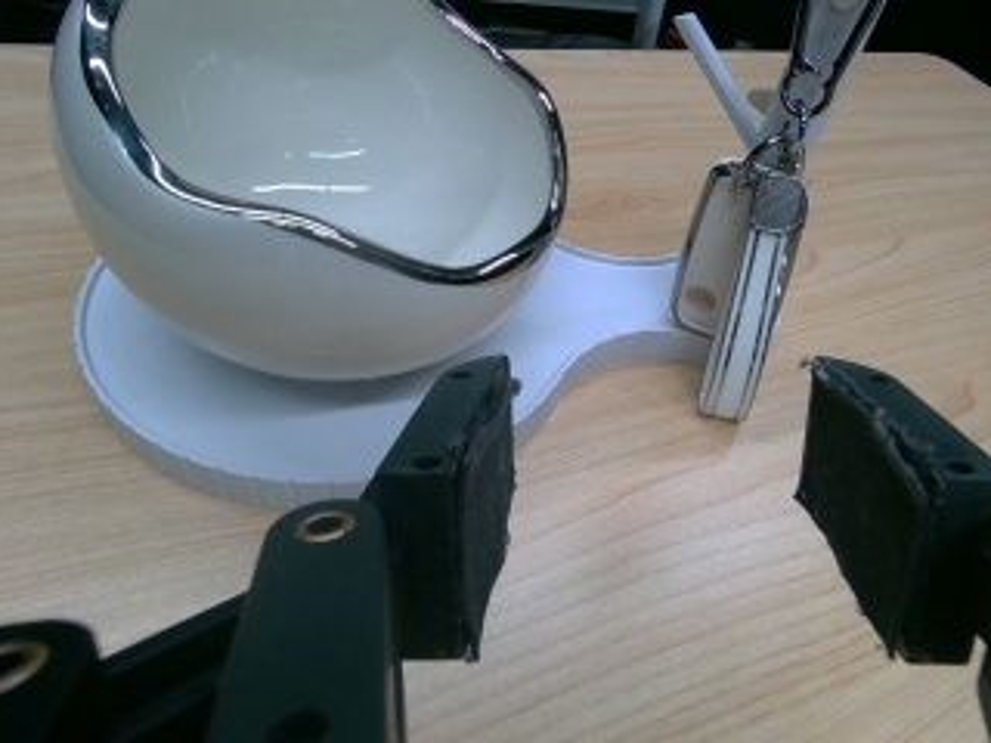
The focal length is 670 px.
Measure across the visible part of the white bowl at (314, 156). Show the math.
Physical span: about 12.6 cm
Edge pixels: (69, 190), (562, 190)
Span in the image = 562 - 69 = 493 px
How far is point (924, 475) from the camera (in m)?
0.074
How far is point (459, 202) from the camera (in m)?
0.253
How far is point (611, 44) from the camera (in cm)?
217.4
